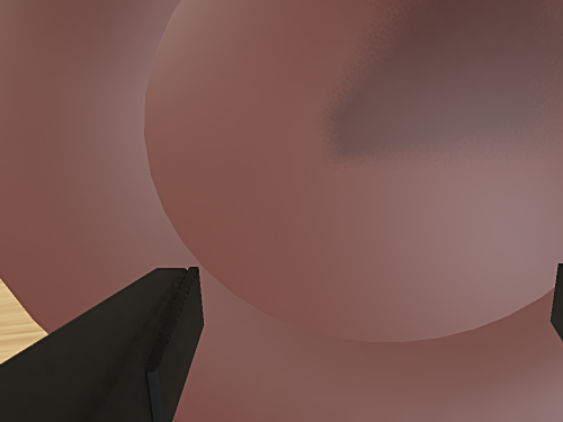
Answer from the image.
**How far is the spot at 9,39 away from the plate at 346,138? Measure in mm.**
That's roughly 91 millimeters.

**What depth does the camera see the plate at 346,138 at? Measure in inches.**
7 inches or so.

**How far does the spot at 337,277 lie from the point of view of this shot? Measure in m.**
The camera is 0.21 meters from the spot at 337,277.

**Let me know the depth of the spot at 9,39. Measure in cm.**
Its depth is about 16 centimeters.

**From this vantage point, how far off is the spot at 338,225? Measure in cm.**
About 20 centimeters.

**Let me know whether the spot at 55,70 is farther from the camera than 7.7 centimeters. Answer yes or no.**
yes

